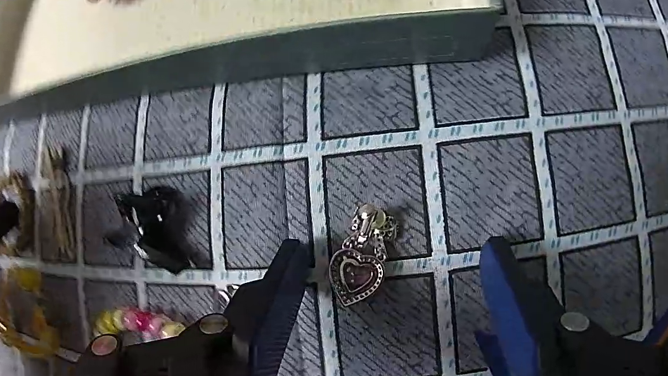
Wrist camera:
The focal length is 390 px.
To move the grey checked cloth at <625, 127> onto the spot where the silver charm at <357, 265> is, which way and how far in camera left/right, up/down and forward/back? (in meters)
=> 0.097 m to the left, then 0.044 m down, then 0.008 m back.
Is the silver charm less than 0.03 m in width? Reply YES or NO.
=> YES.
